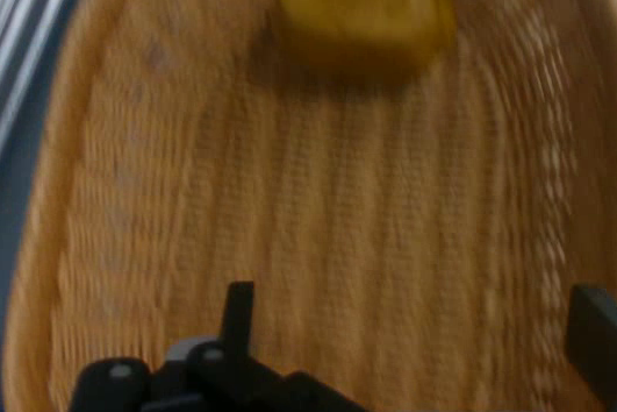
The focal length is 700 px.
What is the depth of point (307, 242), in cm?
37.2
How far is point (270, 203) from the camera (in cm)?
37.9
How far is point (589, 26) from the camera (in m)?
0.321
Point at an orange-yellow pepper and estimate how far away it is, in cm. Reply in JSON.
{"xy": [363, 11], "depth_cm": 34.4}
